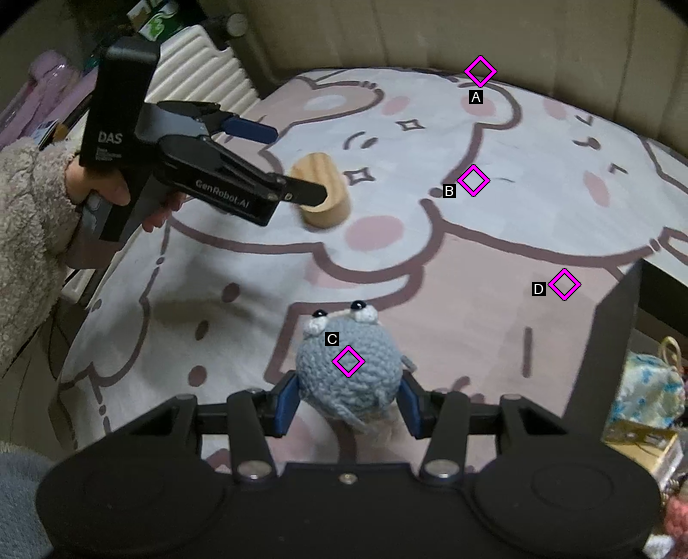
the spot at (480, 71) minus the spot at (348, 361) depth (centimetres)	22.3
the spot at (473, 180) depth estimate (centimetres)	27.0
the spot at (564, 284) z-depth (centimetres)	20.8
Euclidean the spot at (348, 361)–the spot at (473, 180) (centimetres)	23.4
